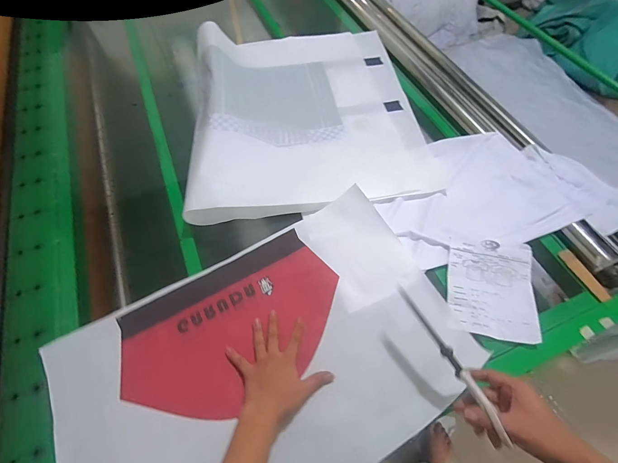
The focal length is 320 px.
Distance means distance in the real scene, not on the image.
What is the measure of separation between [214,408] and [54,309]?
14.80 inches

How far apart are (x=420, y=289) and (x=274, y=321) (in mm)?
285

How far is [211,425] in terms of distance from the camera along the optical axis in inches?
20.36

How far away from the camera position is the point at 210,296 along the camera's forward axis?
2.056 ft

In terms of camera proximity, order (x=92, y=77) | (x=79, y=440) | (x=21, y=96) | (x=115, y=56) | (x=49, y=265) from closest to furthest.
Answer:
1. (x=79, y=440)
2. (x=49, y=265)
3. (x=21, y=96)
4. (x=92, y=77)
5. (x=115, y=56)

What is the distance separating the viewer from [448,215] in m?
0.696

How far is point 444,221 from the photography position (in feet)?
2.263

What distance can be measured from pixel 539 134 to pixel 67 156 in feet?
9.074

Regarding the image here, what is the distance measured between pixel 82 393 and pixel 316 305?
0.425 metres

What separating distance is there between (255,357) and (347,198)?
36.9 centimetres

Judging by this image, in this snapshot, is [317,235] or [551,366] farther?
[551,366]

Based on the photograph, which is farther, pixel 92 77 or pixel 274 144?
pixel 92 77

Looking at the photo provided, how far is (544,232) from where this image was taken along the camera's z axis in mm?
676

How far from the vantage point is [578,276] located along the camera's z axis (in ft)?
2.087

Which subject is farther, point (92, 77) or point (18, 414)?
point (92, 77)

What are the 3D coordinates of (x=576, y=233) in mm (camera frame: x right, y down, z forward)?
(582, 5, 691)

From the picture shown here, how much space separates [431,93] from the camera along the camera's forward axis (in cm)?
94.2

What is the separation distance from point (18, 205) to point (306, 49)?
2.903ft

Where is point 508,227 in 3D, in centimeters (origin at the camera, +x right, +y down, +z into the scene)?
(42.2, -0.9, 67.1)

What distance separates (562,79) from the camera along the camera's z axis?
2034mm

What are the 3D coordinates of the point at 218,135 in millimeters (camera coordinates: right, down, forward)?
(-208, -221, 733)

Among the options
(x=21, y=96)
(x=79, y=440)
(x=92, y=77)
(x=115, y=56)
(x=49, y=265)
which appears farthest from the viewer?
(x=115, y=56)

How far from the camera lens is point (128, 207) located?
0.966 metres
